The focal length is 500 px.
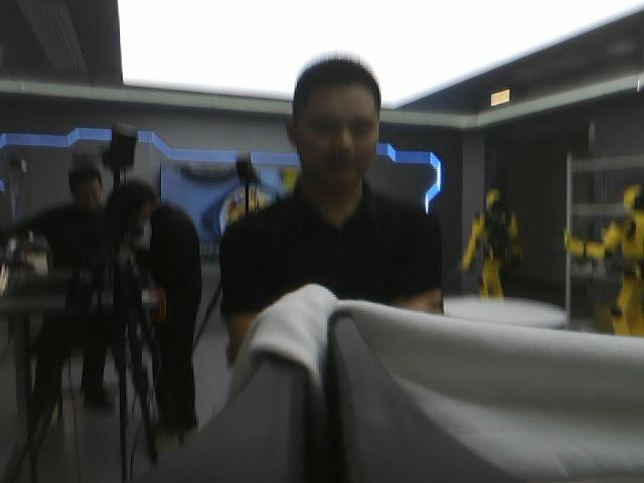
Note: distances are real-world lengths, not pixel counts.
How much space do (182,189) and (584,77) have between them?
10.525 ft

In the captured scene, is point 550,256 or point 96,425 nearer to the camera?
point 96,425

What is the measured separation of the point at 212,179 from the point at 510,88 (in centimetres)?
270.2

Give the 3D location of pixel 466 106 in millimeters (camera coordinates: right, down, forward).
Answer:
(1358, -1013, 4567)

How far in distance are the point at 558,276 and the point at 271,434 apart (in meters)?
4.434

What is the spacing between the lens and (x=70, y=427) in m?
2.481

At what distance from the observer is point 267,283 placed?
30.84 inches

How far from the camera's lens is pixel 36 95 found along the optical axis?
3.771 m

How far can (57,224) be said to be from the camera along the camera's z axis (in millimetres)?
2316

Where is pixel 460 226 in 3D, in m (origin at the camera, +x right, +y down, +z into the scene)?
(1.300, 0.093, 4.544)

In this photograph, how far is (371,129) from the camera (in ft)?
2.560

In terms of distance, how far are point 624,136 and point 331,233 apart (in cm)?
362.7

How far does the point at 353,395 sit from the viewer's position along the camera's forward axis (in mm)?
80

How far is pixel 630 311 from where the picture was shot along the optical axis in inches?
113.73

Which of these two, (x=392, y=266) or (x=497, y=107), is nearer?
(x=392, y=266)

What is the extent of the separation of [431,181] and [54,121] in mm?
3109

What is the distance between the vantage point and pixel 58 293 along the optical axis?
6.384 feet

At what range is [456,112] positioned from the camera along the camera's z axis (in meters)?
4.555

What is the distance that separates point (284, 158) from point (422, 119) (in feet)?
4.493

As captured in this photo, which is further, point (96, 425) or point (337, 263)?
point (96, 425)

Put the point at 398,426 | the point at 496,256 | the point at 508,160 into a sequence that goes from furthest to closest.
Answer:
the point at 508,160
the point at 496,256
the point at 398,426

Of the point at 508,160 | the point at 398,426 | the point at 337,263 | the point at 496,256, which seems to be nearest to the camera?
the point at 398,426

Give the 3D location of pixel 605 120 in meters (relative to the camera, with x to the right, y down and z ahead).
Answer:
(2.139, -0.720, 3.743)
